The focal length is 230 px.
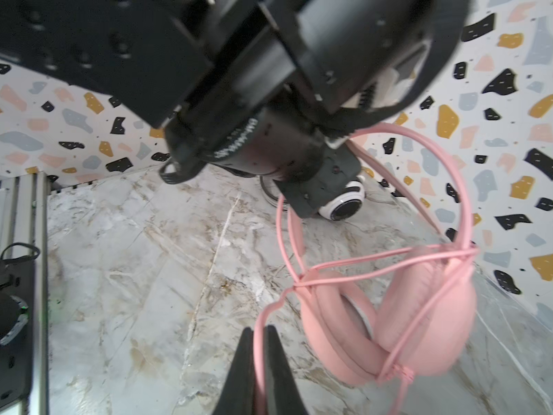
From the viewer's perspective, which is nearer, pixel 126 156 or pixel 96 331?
pixel 96 331

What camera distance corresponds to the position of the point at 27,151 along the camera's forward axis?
43.6cm

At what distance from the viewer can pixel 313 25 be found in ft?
0.296

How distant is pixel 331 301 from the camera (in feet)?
0.772

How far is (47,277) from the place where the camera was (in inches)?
13.59

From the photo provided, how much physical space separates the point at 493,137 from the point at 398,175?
190mm

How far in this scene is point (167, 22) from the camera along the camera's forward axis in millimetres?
69

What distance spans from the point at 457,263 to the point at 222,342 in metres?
0.298

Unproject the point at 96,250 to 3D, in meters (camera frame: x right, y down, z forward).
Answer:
(-0.315, 0.071, 0.385)

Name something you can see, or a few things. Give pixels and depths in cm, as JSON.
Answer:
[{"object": "pink headset", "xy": [399, 323], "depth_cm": 20.8}]

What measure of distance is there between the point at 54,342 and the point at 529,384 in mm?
688

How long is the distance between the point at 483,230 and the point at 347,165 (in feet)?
1.600

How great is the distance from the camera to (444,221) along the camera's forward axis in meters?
0.564

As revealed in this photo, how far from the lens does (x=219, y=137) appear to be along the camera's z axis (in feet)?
0.367

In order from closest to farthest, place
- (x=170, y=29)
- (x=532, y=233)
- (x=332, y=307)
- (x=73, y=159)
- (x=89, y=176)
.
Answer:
1. (x=170, y=29)
2. (x=332, y=307)
3. (x=532, y=233)
4. (x=73, y=159)
5. (x=89, y=176)

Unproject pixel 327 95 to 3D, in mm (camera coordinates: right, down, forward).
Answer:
(22, -47, 106)

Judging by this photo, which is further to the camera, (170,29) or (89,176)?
(89,176)

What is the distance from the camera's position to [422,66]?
0.101 metres
